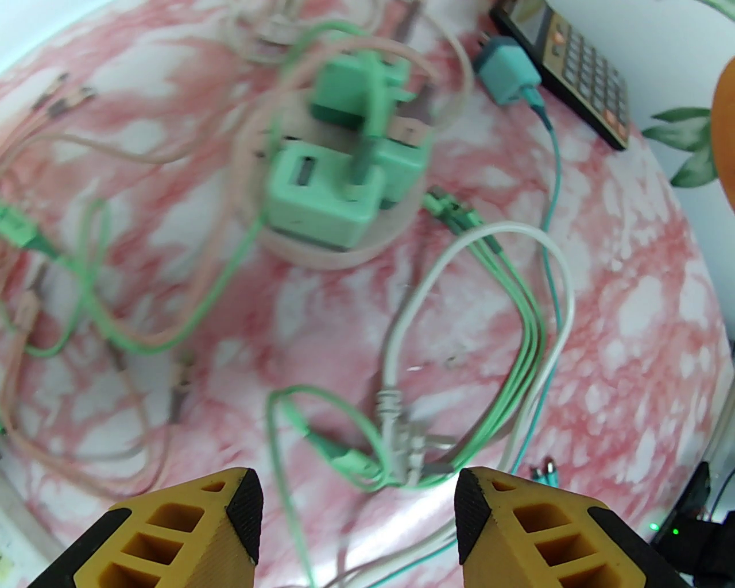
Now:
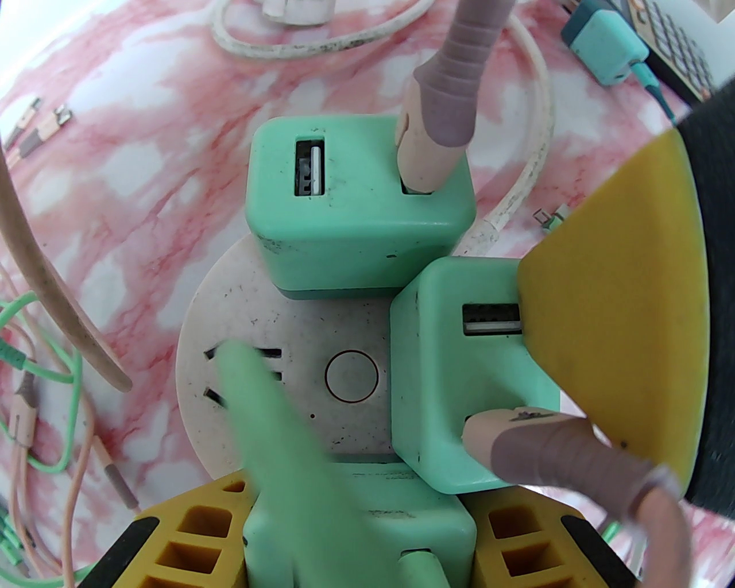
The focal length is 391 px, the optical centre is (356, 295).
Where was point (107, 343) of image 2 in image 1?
[112, 254]
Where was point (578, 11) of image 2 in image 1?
[488, 46]
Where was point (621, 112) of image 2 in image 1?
[510, 125]
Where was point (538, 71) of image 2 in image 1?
[442, 93]
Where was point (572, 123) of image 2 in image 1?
[461, 132]
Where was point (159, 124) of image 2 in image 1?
[164, 109]
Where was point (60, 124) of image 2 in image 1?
[84, 97]
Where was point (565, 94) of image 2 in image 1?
[461, 110]
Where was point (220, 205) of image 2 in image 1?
[203, 168]
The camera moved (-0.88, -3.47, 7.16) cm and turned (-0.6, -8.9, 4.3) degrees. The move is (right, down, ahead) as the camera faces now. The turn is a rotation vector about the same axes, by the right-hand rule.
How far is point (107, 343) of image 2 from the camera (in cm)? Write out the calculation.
Same point in image 1: (112, 254)
Lens distortion: too large to triangulate
Depth by eye ≈ 12.7 cm
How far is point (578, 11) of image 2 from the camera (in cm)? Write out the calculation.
Same point in image 1: (488, 46)
Lens distortion: too large to triangulate
Depth by eye ≈ 14.1 cm
